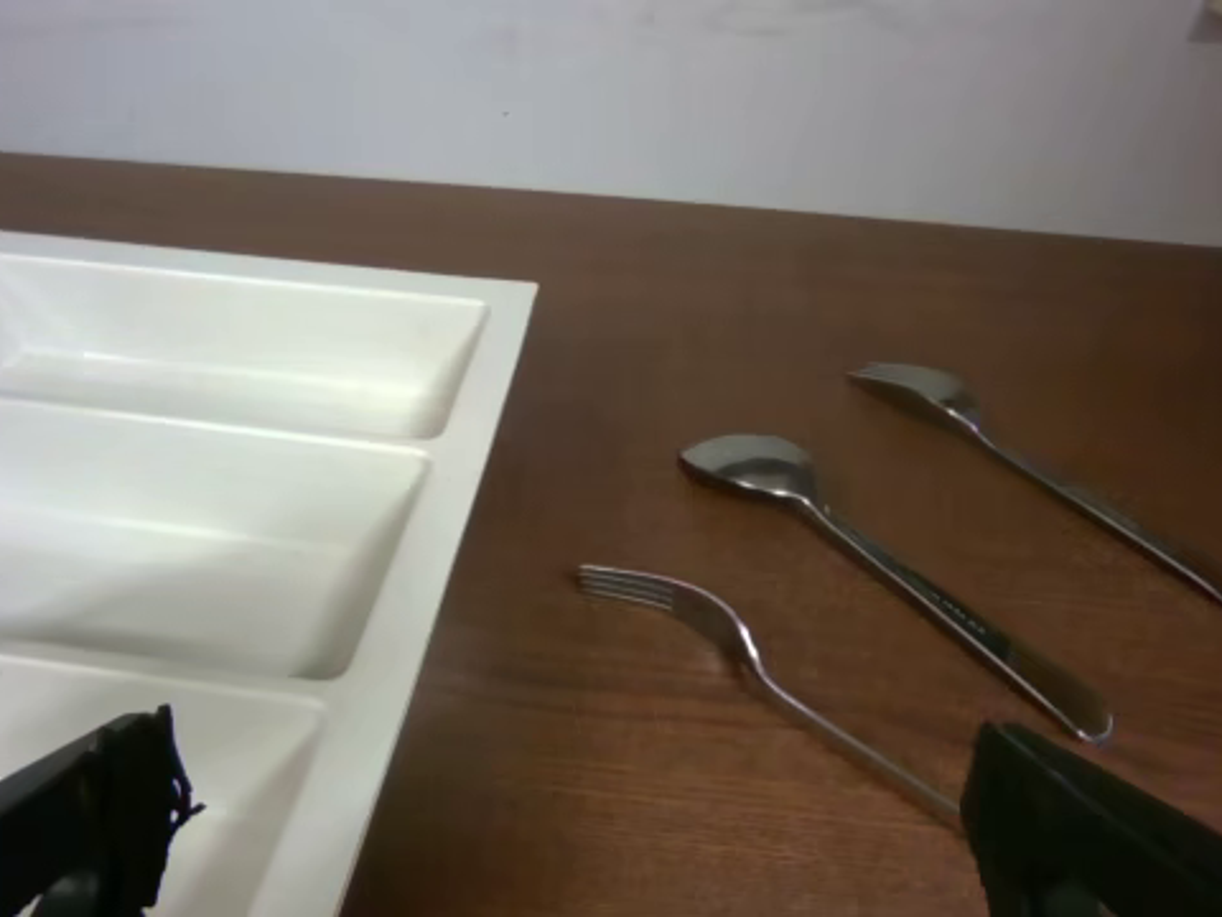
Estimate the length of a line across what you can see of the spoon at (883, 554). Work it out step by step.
True size ≈ 17.9 cm
Opposite edges: (710, 438), (1107, 706)
Size in the image = sqrt((1107 - 710)^2 + (706 - 438)^2) = 479 px
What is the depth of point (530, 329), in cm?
45.2
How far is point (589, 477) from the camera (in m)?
0.360
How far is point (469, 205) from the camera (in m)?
0.572
